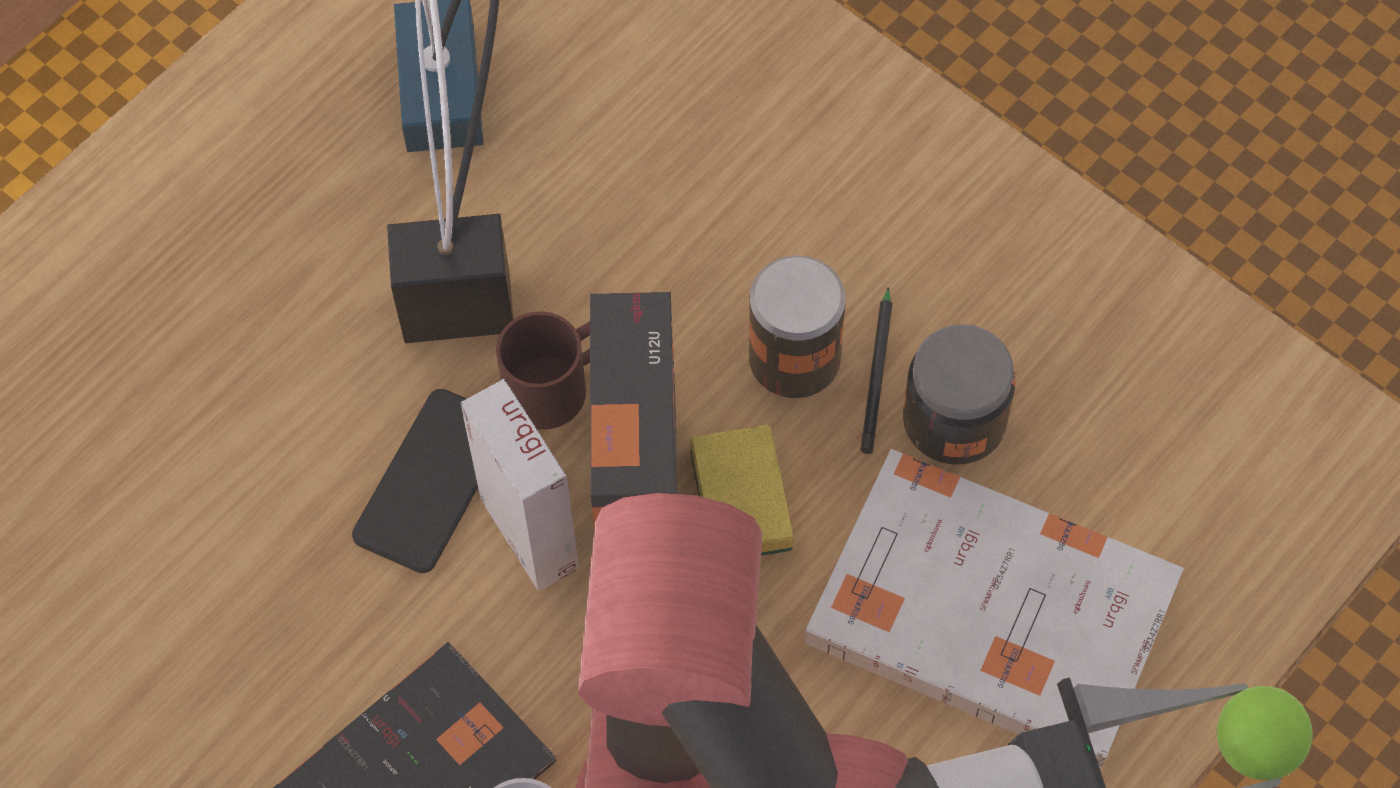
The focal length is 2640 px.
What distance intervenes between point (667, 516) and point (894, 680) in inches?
19.40

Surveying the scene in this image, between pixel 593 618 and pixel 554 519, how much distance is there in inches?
15.15

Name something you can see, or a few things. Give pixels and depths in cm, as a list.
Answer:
- sponge [745, 480]: 205.5 cm

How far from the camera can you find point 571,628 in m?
2.030

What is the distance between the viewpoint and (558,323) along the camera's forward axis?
206.9cm

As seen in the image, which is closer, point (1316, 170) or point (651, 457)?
point (651, 457)

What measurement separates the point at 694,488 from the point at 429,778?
31.1cm

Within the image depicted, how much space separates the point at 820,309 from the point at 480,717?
404 millimetres

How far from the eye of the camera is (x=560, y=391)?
2.053 m

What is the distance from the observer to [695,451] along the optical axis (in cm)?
206.6

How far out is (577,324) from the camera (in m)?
2.146

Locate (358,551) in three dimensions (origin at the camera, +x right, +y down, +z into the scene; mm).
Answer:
(-266, 123, 2060)

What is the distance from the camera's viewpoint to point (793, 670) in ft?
6.604

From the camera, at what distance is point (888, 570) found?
2017 mm

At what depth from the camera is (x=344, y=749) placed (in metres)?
1.979

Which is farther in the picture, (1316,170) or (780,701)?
(1316,170)

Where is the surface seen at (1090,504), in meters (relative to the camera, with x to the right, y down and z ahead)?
(0.306, 0.087, 2.071)

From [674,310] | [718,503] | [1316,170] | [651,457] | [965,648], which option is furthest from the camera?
[1316,170]
